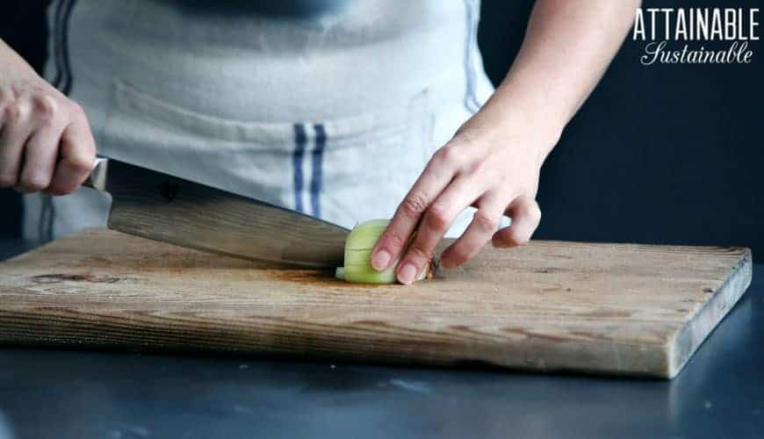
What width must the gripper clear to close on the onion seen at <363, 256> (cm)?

approx. 5.8 centimeters

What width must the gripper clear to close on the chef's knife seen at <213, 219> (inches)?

approx. 1.9 inches

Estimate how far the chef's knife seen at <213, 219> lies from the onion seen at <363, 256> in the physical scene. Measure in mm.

approx. 142 millimeters

